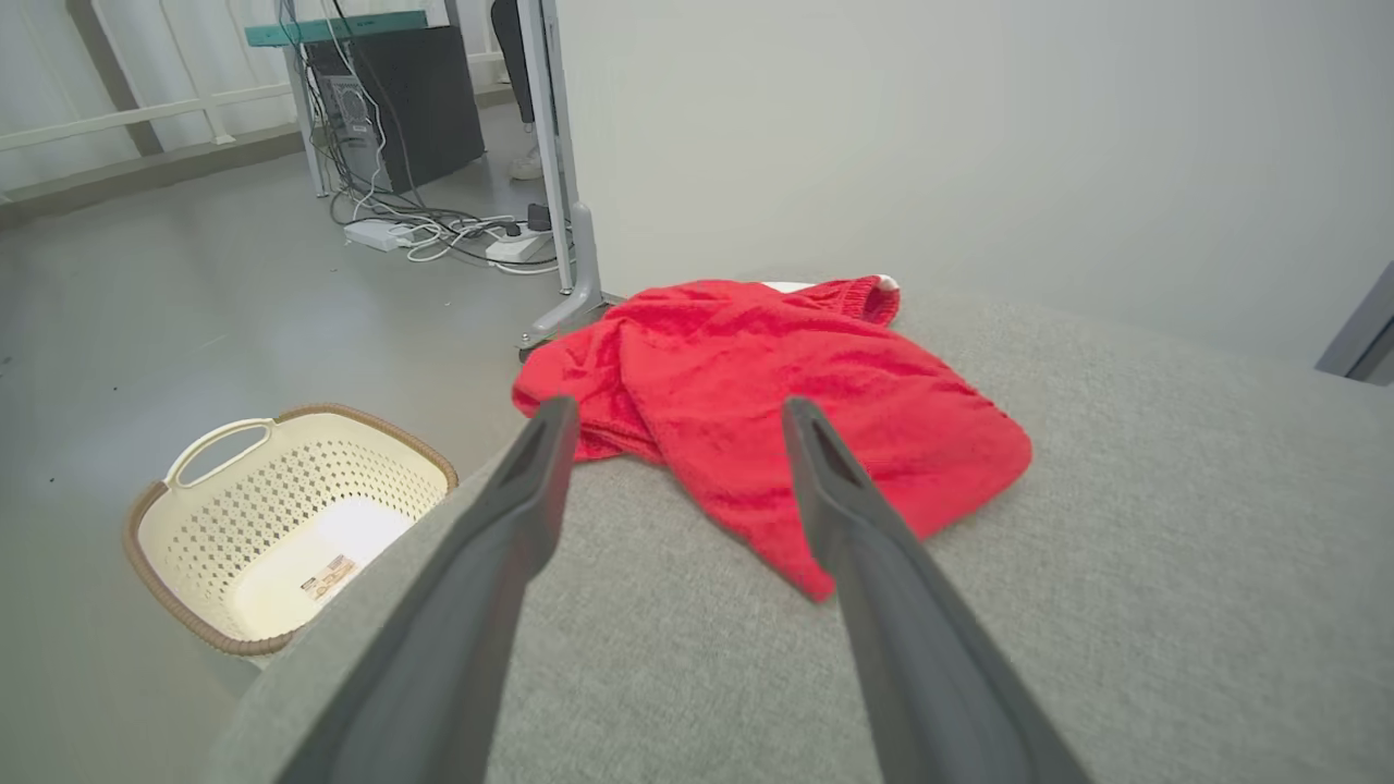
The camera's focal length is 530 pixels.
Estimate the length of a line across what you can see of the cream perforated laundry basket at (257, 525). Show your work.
True size ≈ 27.3 cm
Opposite edges: (167, 610), (375, 417)
Apparent size = √((375 - 167)² + (610 - 417)²) = 284 px
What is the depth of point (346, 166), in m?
1.77
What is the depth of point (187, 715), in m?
0.53
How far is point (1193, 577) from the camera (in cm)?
18.8
